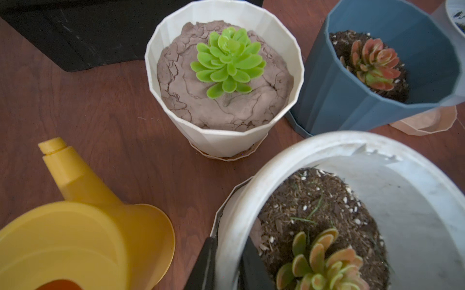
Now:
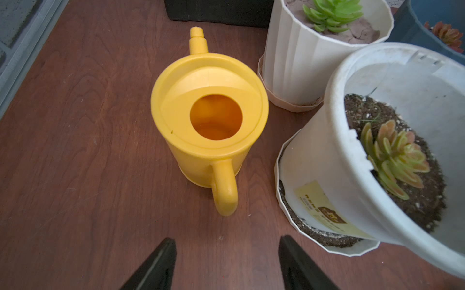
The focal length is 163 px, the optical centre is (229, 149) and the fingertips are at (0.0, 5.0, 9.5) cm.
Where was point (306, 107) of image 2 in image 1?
[242, 156]
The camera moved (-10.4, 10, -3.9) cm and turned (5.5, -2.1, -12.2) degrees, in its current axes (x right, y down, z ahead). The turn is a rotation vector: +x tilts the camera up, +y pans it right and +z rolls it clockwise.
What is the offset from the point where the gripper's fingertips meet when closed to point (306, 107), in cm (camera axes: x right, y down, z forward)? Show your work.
Match in image 1: (242, 156)
Lens distortion: small
Corrected for the turn = (242, 156) rotated by (-5.5, 2.1, 12.2) degrees = (245, 175)
Parallax in y = 175 − 107 = 68 px
Pixels from centre = 175 − 149 = 26 px
Depth = (focal length × move down − pixels from centre × move ahead) / parallax = (163 × 10 − 26 × (-3.9)) / 68 = (1630 − (-101.4)) / 68 = 1731.4 / 68 = 25.5 cm
Right of the camera ≈ 12.0 cm
Down from the camera ≈ -6.1 cm
From the fingertips = (right, down, depth) − fingertips = (12.0, -6.1, 25.5) − (0.0, 5.0, 9.5) = (12.0, -11.1, 16.0) cm
Between the fingers? no
